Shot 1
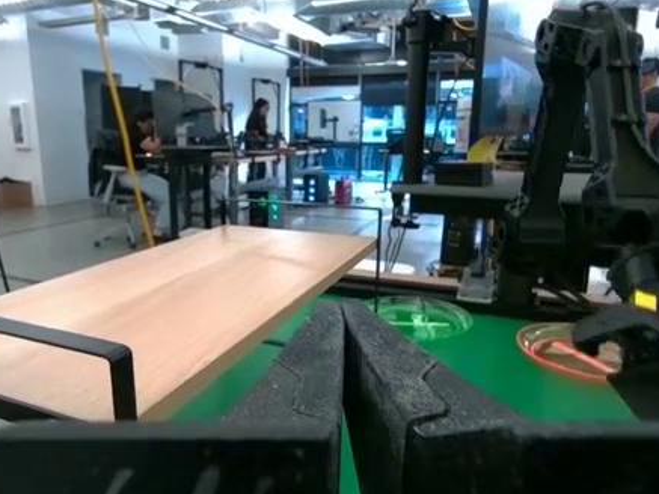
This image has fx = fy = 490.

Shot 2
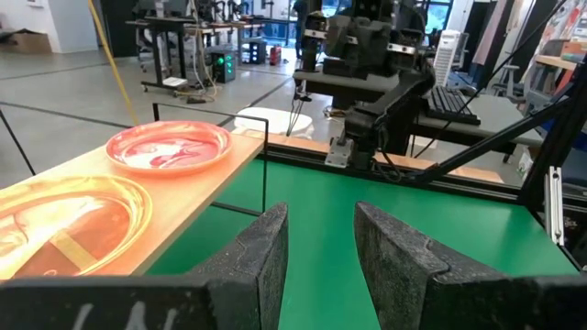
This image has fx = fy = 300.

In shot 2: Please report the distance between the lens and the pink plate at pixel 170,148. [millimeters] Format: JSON {"answer_mm": 393}
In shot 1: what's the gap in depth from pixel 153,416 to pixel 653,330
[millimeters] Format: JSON {"answer_mm": 163}
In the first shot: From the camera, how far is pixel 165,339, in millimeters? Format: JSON {"answer_mm": 265}
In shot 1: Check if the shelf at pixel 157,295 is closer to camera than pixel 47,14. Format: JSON {"answer": true}
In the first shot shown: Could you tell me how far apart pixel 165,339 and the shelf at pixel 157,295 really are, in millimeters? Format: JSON {"answer_mm": 81}
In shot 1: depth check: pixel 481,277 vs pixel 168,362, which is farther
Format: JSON {"answer": "pixel 481,277"}
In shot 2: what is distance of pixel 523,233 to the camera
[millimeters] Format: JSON {"answer_mm": 539}
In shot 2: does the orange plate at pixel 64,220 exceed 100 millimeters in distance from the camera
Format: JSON {"answer": true}
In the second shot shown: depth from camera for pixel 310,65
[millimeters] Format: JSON {"answer_mm": 1033}
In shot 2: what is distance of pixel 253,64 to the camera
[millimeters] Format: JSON {"answer_mm": 5156}
